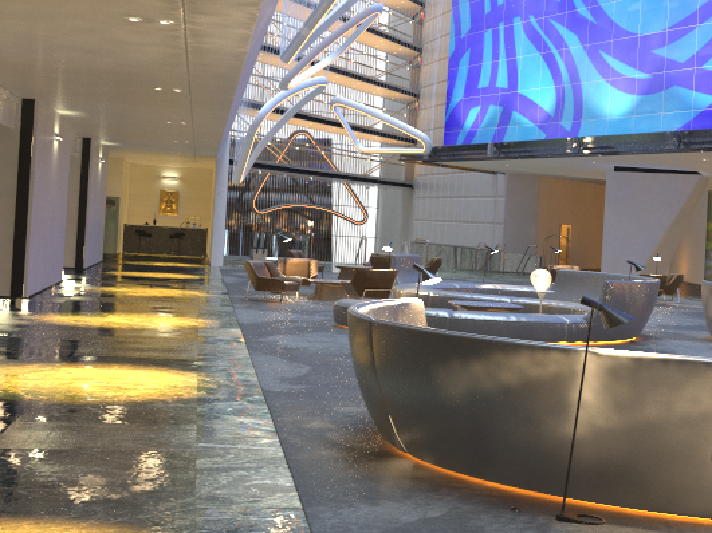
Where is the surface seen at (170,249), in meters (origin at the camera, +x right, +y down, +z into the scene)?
(-6.73, -0.63, 44.52)

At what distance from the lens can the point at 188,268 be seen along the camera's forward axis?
117 feet

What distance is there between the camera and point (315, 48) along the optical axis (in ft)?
118

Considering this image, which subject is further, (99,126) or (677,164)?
(677,164)

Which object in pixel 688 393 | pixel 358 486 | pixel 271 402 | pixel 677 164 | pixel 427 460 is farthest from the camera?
pixel 677 164

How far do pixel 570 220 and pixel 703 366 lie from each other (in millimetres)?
50539

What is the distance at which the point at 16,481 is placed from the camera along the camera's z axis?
7.31 metres

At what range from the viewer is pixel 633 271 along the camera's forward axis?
39.9 m

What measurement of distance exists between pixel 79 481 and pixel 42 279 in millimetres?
16345

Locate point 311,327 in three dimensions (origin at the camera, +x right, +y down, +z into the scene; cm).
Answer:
(-66, 92, 1823)

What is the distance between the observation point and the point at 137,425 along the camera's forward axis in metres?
9.33

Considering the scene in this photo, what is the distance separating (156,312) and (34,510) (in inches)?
515

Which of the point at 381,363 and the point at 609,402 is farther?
the point at 381,363

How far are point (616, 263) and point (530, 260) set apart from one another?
8281 mm

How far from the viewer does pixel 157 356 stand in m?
13.7

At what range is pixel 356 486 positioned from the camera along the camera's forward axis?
7.44 m

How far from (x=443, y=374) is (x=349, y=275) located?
2569cm

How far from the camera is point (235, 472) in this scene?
7794 mm

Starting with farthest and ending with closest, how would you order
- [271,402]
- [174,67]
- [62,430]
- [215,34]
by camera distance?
[174,67] → [215,34] → [271,402] → [62,430]

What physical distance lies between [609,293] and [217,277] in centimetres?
1551

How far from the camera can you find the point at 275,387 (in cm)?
1163

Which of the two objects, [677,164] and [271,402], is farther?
[677,164]

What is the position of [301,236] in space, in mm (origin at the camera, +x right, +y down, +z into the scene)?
(-2056, -1155, 45564)
